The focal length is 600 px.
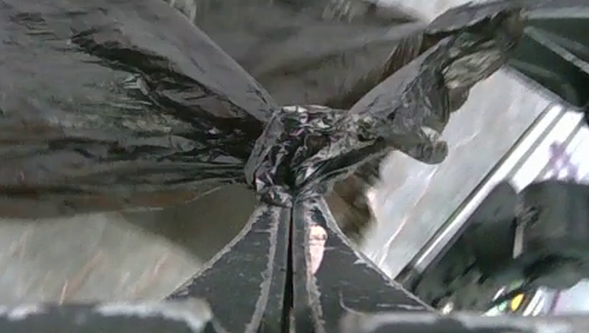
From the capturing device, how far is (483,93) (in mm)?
706

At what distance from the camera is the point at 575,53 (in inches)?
10.52

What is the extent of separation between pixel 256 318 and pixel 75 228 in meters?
0.394

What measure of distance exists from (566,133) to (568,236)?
32.1 centimetres

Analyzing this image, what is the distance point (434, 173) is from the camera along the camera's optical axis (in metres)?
0.624

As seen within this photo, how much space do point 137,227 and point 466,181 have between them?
1.180 feet

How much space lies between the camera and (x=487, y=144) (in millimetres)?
683

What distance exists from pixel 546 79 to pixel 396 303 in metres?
0.241

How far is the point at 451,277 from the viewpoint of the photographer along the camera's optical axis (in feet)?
1.911

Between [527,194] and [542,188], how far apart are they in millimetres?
15

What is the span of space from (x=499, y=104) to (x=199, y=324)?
2.398 feet

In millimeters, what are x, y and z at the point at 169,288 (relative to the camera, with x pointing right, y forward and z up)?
(-94, 456, -90)

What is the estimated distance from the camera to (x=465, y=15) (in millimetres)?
263

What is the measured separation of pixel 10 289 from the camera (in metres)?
0.402

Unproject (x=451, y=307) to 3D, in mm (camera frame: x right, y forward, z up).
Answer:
(147, 569, -131)

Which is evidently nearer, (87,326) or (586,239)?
(87,326)

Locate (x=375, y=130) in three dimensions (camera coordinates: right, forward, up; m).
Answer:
(0.021, 0.159, 0.010)

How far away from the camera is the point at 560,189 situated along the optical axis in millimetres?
510

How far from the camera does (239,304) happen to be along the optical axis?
77 millimetres
